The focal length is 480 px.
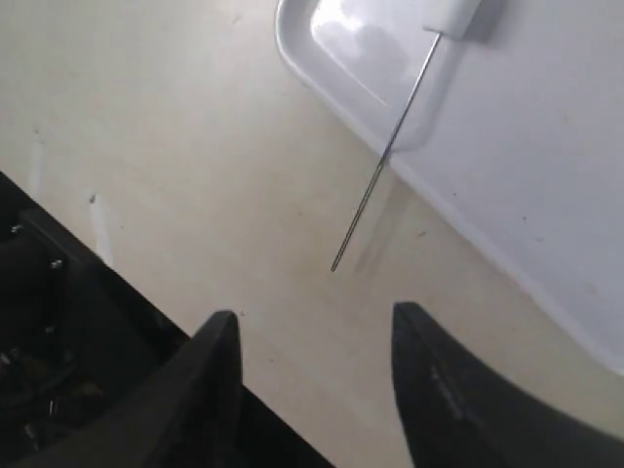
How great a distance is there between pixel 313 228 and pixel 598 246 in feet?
0.470

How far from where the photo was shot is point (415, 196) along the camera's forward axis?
24.1 centimetres

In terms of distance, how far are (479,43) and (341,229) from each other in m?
0.116

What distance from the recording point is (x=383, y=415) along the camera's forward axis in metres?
0.268

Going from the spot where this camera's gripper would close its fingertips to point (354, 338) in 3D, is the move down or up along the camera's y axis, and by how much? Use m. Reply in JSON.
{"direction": "down", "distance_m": 0.037}

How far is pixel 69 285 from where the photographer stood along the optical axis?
424 mm

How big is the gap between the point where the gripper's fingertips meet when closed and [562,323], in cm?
13.4

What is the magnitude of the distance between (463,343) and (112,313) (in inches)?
12.38

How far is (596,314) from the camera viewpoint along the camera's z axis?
0.198m

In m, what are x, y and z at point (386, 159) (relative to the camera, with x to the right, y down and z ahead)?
(0.039, -0.028, 0.247)

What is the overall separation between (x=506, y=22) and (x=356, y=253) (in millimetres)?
132

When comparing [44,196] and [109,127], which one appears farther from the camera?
[44,196]

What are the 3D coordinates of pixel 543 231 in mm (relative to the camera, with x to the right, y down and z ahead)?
(100, 7, 207)

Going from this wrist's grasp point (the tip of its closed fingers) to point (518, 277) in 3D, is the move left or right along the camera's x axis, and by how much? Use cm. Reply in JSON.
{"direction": "right", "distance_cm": 9.0}

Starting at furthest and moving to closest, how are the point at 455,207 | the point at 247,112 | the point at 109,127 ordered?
1. the point at 109,127
2. the point at 247,112
3. the point at 455,207

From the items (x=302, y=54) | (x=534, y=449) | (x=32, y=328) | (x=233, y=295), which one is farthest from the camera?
(x=32, y=328)

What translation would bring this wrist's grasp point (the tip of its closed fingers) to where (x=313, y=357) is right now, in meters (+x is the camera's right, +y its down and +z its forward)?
(0.000, 0.054, 0.174)

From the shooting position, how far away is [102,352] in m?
0.452

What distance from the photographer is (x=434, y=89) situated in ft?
0.750

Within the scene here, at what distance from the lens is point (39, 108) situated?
0.454 m

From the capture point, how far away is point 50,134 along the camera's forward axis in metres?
0.449

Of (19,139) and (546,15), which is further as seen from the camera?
(19,139)

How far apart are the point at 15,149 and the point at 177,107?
0.851 ft

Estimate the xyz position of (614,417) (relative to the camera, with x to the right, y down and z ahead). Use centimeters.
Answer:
(12.6, 8.4, 20.0)

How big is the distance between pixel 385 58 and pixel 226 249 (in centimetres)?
16.4

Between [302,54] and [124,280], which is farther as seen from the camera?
[124,280]

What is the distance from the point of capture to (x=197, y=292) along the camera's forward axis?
35.1 centimetres
